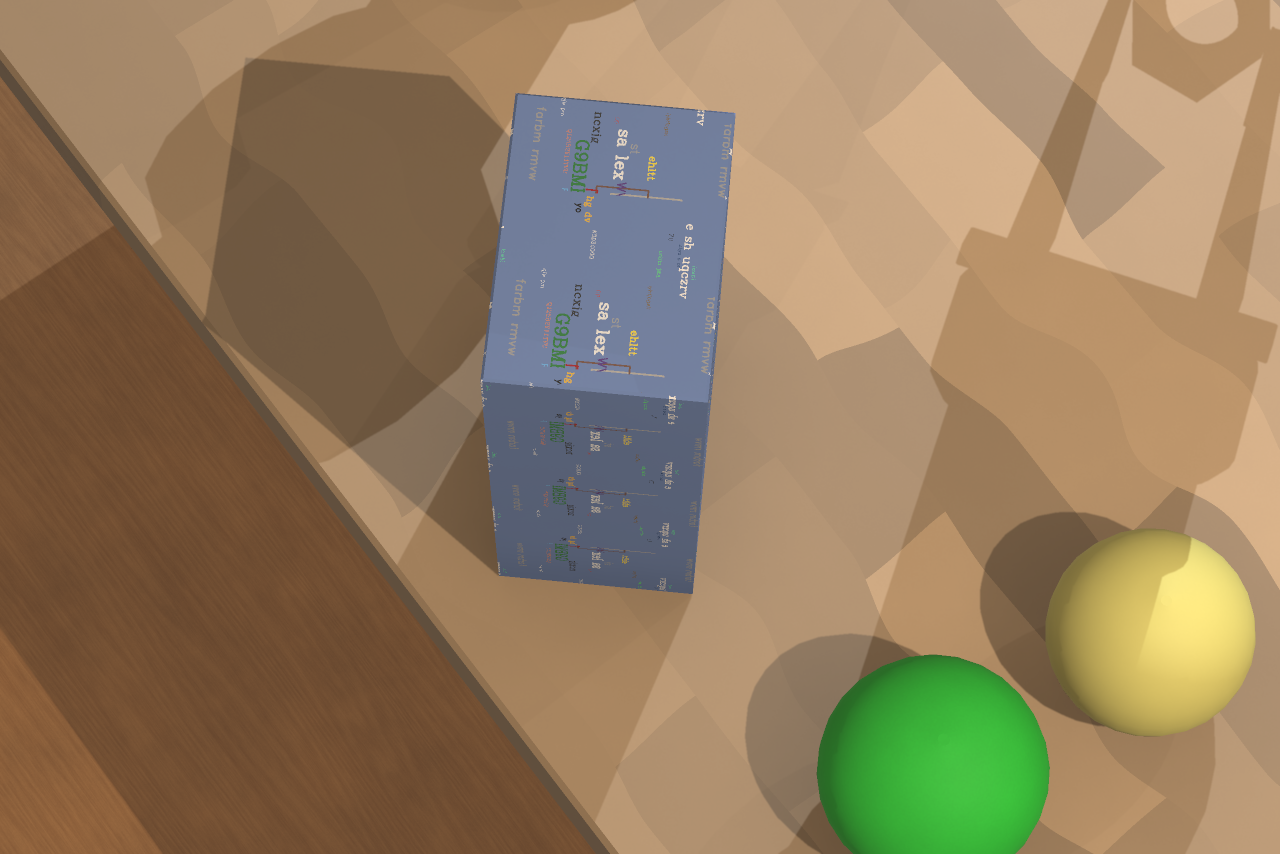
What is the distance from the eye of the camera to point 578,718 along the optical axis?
1.088 metres

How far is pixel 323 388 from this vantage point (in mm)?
1128

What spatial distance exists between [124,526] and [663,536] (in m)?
0.768

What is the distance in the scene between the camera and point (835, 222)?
1152mm

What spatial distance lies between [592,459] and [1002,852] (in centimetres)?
17.9

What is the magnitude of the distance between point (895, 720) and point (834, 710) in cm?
3.3

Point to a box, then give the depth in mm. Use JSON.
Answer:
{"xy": [604, 339], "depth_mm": 944}

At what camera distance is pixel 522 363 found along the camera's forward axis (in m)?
0.941

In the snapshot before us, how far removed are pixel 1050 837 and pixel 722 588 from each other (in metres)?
0.135

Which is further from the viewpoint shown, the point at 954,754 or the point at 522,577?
the point at 522,577

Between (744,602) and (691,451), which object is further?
(744,602)

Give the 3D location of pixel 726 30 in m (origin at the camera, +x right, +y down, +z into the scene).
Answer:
(0.031, -0.141, 1.178)

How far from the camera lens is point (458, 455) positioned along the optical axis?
1.120 meters

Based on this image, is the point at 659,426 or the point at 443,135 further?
the point at 443,135

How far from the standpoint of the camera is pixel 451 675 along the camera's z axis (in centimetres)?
173.7

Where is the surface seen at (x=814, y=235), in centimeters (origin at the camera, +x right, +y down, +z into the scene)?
(6.0, -6.6, 115.0)

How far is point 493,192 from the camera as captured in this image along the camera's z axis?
1.155 metres

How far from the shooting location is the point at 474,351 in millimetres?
1133
